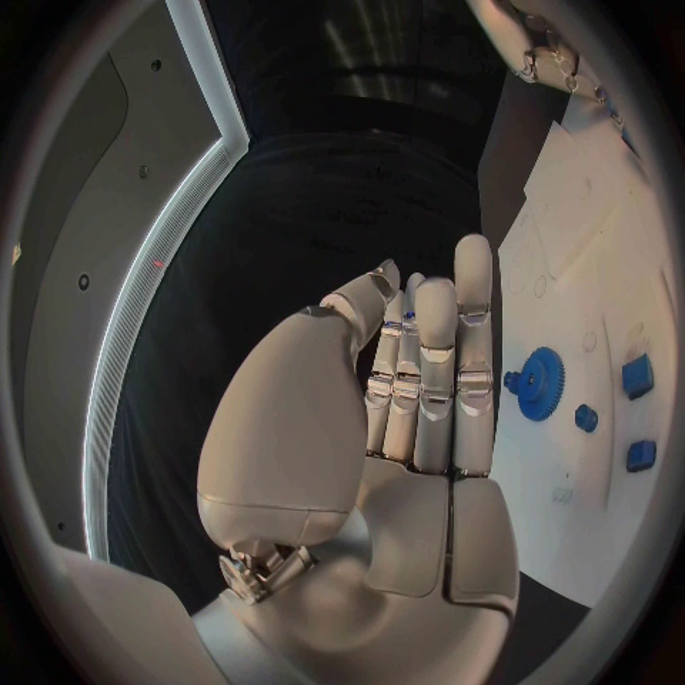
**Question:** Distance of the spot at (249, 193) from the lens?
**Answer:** 38.3 inches

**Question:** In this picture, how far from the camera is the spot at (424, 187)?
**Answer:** 26.3 inches

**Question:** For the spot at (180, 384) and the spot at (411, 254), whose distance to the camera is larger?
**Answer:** the spot at (180, 384)

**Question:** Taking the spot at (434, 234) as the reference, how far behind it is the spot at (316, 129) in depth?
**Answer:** 15.8 inches

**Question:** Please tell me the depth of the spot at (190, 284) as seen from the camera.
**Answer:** 34.5 inches

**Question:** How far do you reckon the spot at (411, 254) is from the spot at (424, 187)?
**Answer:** 12.0 inches

